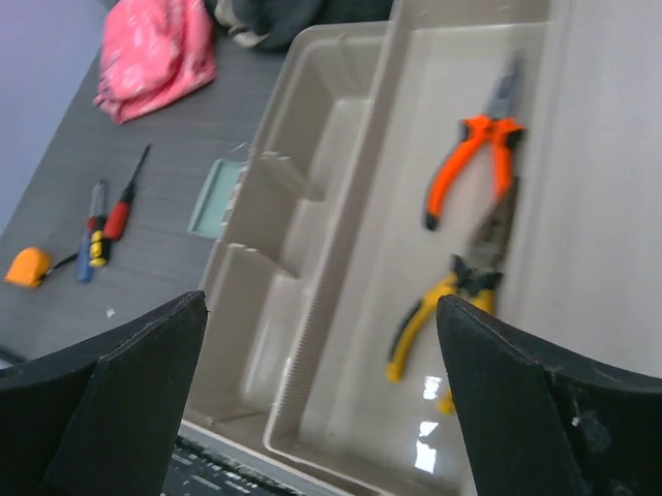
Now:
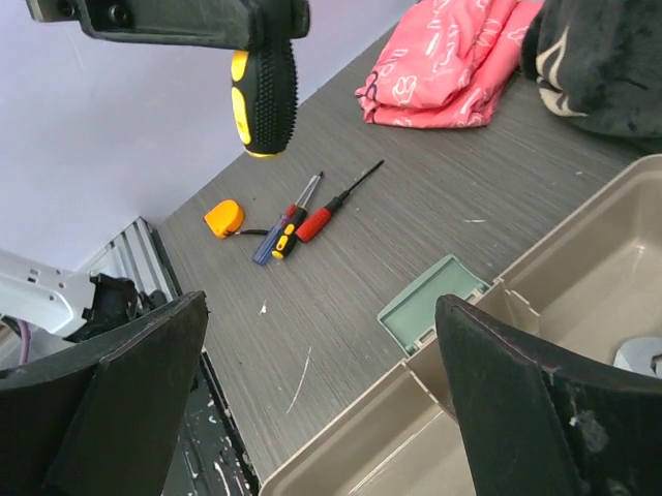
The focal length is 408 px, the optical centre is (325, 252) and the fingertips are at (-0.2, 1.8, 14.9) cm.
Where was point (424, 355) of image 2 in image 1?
[234, 227]
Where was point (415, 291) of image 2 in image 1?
[207, 198]
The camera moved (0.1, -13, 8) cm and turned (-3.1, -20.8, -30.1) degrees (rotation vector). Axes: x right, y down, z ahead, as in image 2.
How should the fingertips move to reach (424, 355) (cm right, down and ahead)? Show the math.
Match in image 1: (234, 227)
Lens distortion: small
With the camera's turn undone = (234, 227) rotated by (3.1, 20.8, 30.1) degrees = (408, 202)
Disparity in y = 202 - 355 = -153 px
Pixels from centre = 202 - 252 = -50 px
Depth = (focal length · move down - pixels from centre · move ahead) / disparity = (408 · (-13) - (-50) · 8) / (-153) = (-5304 - (-400)) / (-153) = -4904 / (-153) = 32.1 cm
Right of the camera = (x - centre x) · depth / focal length = (424 - 325) · 32.1 / 408 = 7.8 cm
Down from the camera = (y - centre y) · depth / focal length = (355 - 252) · 32.1 / 408 = 8.1 cm
From the fingertips = (right, down, depth) - fingertips = (7.8, 8.1, 32.1) - (-0.2, 1.8, 14.9) = (8.0, 6.3, 17.2) cm
Between the fingers? no
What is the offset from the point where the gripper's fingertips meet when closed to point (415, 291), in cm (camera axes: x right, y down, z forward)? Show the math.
Match in image 1: (207, 198)
Lens distortion: small
With the camera's turn undone = (207, 198) rotated by (3.1, 20.8, 30.1) degrees = (399, 164)
Disparity in y = 164 - 291 = -127 px
Pixels from centre = 164 - 252 = -88 px
Depth = (focal length · move down - pixels from centre · move ahead) / disparity = (408 · (-13) - (-88) · 8) / (-127) = (-5304 - (-704)) / (-127) = -4600 / (-127) = 36.2 cm
Right of the camera = (x - centre x) · depth / focal length = (415 - 325) · 36.2 / 408 = 8.0 cm
Down from the camera = (y - centre y) · depth / focal length = (291 - 252) · 36.2 / 408 = 3.5 cm
From the fingertips = (right, down, depth) - fingertips = (8.0, 3.5, 36.2) - (-0.2, 1.8, 14.9) = (8.2, 1.7, 21.3) cm
Between the fingers? no
